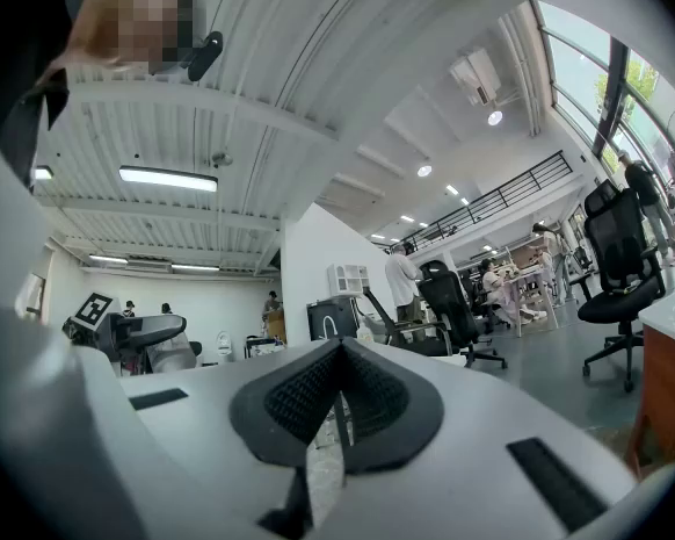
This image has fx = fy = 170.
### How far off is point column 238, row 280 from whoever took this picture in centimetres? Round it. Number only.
501

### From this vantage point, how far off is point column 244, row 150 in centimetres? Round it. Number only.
154

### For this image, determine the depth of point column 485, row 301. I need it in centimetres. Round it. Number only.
239

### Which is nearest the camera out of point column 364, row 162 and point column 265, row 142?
point column 265, row 142

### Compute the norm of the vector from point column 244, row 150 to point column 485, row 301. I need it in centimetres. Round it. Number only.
404

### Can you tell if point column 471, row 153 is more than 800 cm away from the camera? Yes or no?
no

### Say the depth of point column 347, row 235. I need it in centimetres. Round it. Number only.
447

